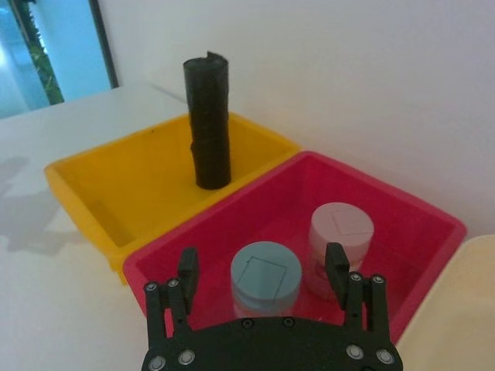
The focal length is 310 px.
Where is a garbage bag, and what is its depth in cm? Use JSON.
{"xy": [208, 124], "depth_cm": 32.7}
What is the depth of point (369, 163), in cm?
37.1
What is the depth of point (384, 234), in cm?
31.5
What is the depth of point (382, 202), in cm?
30.3
